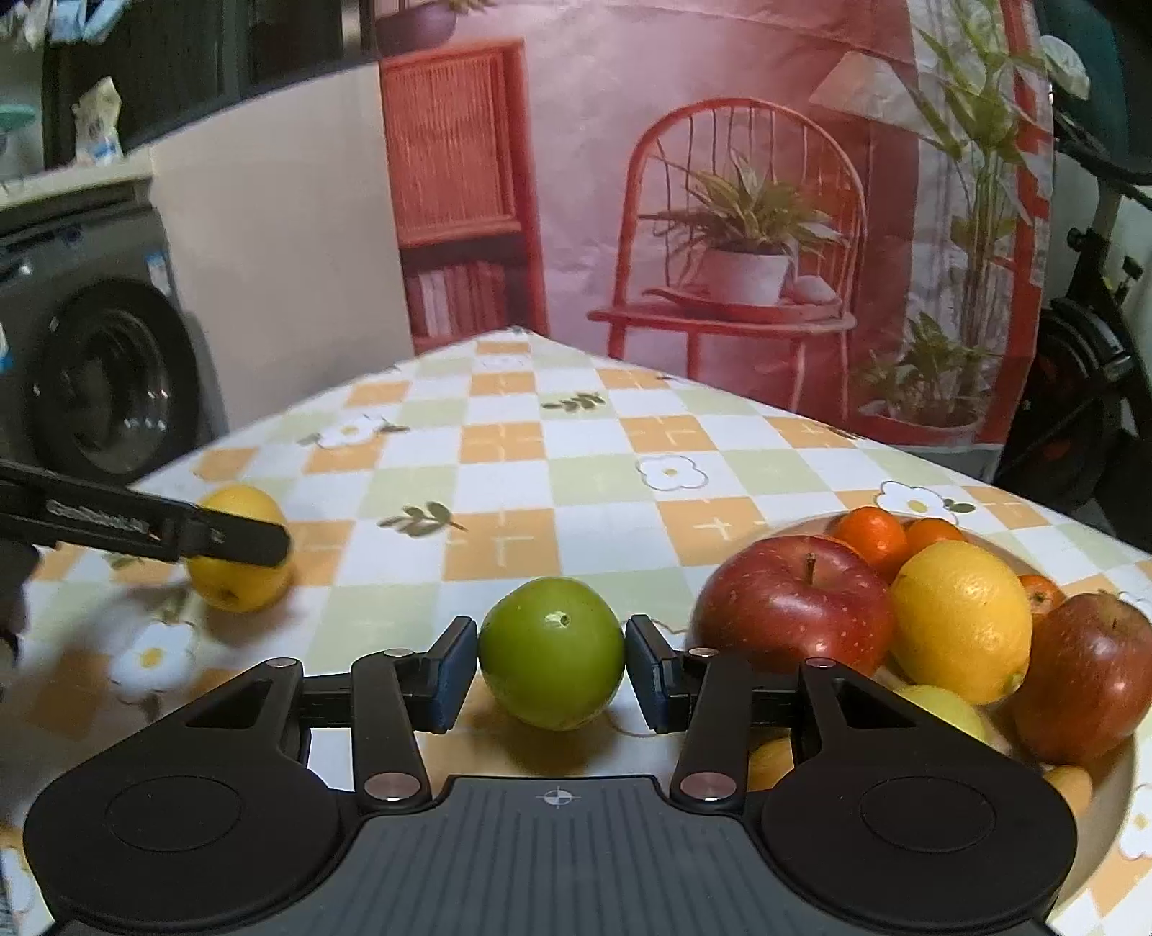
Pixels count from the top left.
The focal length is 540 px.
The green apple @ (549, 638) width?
3.8 cm
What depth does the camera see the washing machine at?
85.7 cm
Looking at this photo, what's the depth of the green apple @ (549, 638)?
13.0 cm
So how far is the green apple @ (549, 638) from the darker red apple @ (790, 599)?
6.8 cm
